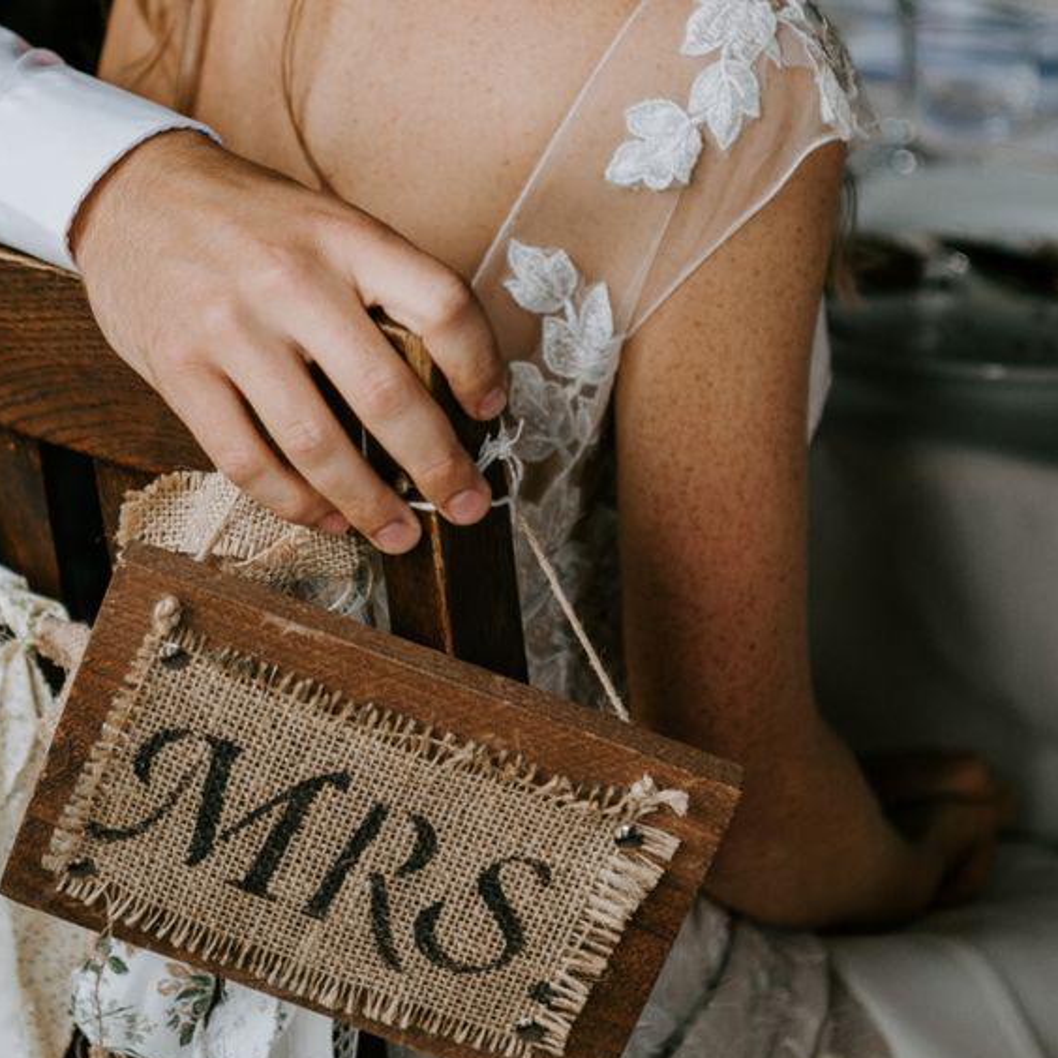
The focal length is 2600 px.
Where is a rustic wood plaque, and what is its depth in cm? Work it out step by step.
Position in the image: (368, 826)
Opposite edges: (64, 719), (672, 933)
Apparent size = √((672 - 64)² + (933 - 719)²) = 645 px
Real size ≈ 22.5 cm
Distance from the camera = focal length × real size / apparent size = 2600 × 22.5 / 645 = 90.7 cm
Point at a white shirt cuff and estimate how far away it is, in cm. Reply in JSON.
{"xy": [45, 154], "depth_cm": 95.5}
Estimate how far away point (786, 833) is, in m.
1.190
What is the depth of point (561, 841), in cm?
89.6
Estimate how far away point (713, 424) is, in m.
1.047
